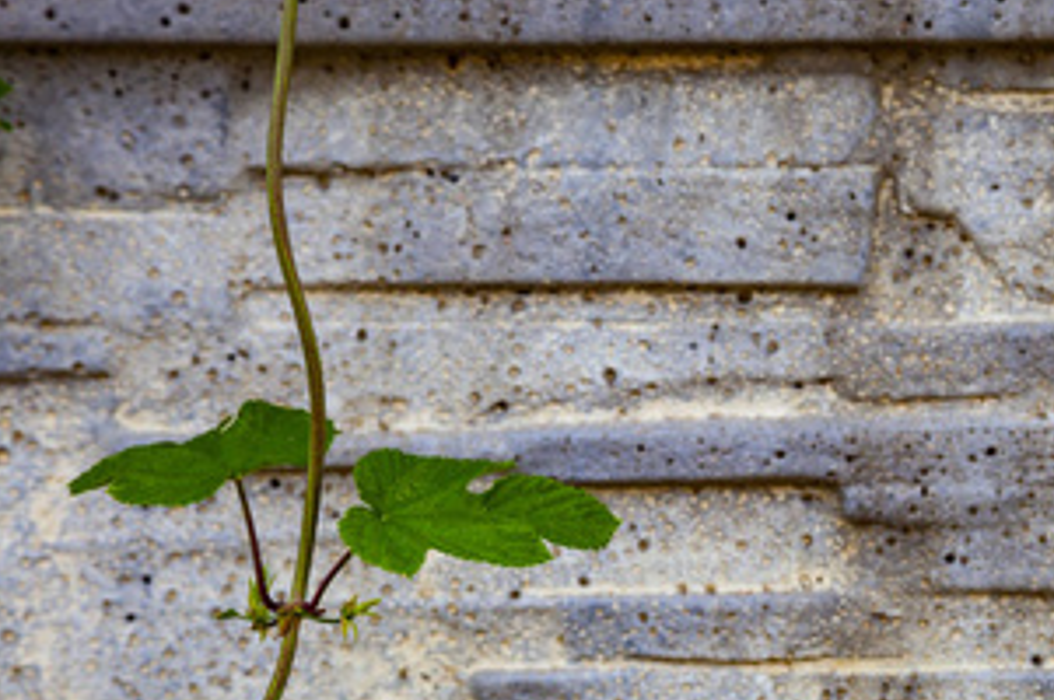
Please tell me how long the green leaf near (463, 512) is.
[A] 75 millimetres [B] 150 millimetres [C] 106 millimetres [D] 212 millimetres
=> A
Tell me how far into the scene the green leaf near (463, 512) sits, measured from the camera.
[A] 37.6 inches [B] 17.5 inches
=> B
